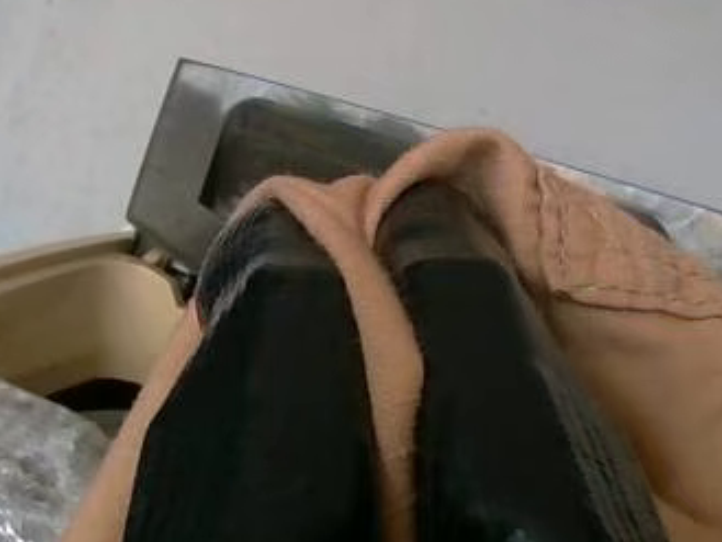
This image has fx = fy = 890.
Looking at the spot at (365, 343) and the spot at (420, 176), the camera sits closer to the spot at (365, 343).
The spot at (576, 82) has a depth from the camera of 660mm.
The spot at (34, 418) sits 333mm from the camera.
